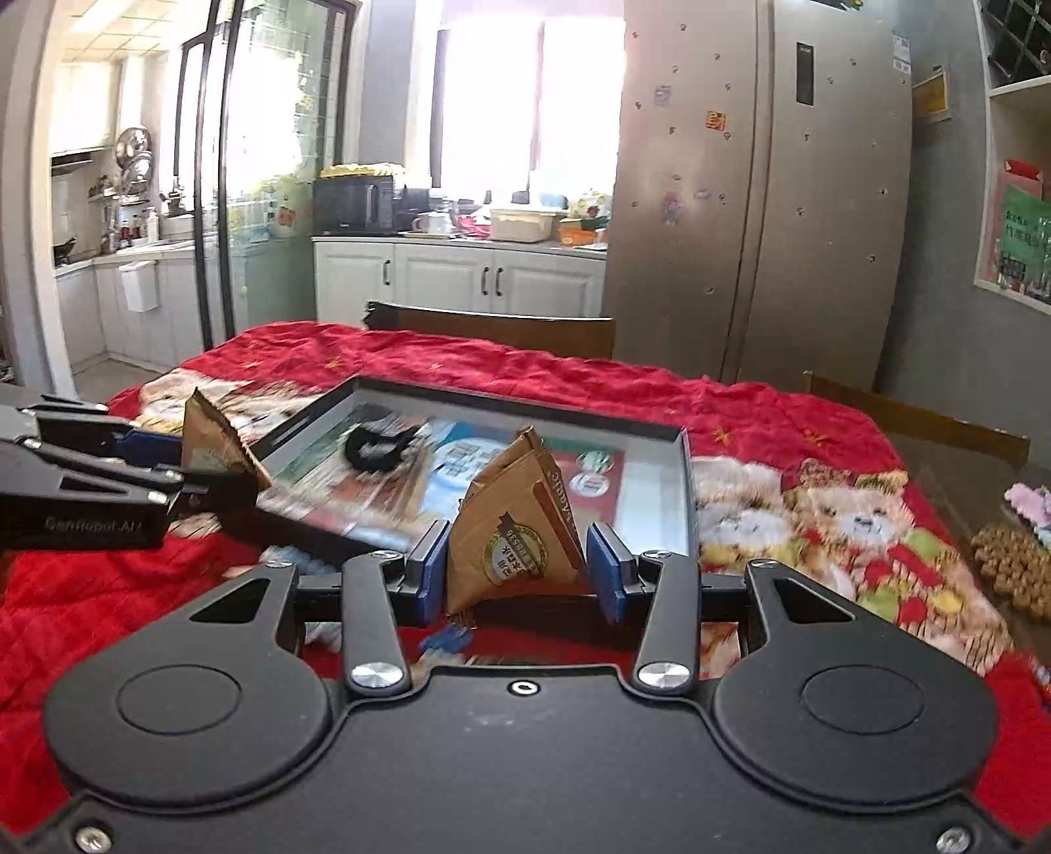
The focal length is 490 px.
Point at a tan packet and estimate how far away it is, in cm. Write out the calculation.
Position in the image: (512, 540)
Opposite edges: (495, 458), (516, 595)
Size in pixels = √((516 - 495)² + (595 - 458)²) = 139 px
Actual size ≈ 3.6 cm
Distance = focal length · actual size / size in pixels = 490 · 3.6 / 139 = 12.7 cm
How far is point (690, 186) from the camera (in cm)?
121.0
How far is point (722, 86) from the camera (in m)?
1.059
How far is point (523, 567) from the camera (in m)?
0.117
